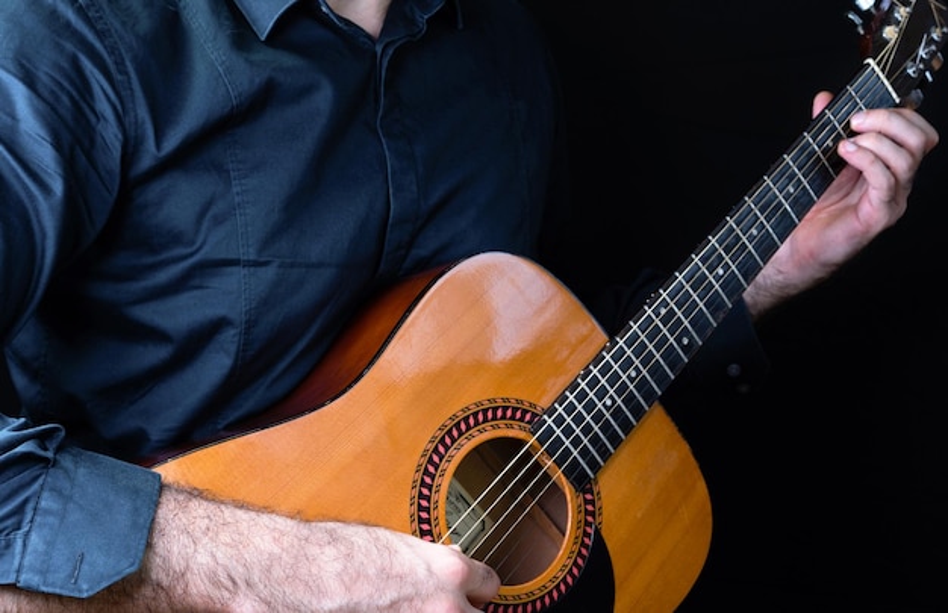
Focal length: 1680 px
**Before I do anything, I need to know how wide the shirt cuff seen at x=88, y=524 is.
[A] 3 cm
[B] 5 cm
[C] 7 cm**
C

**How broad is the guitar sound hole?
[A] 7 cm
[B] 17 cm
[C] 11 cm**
C

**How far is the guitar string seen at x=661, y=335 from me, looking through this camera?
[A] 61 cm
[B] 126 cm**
B

